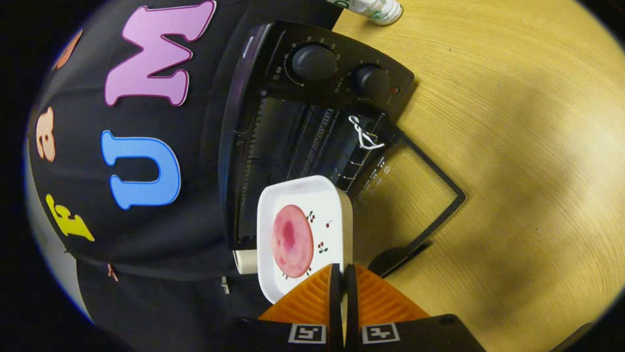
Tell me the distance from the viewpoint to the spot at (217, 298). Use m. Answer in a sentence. The range from the camera to the spot at (217, 298) is 0.701 m.
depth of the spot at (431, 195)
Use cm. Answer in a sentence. The spot at (431, 195) lies at roughly 20.8 cm from the camera.
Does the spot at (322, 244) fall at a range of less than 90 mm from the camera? no
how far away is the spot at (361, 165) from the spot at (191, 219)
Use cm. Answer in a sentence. Going straight from the spot at (191, 219) to the spot at (361, 165) covers 81.6 cm.
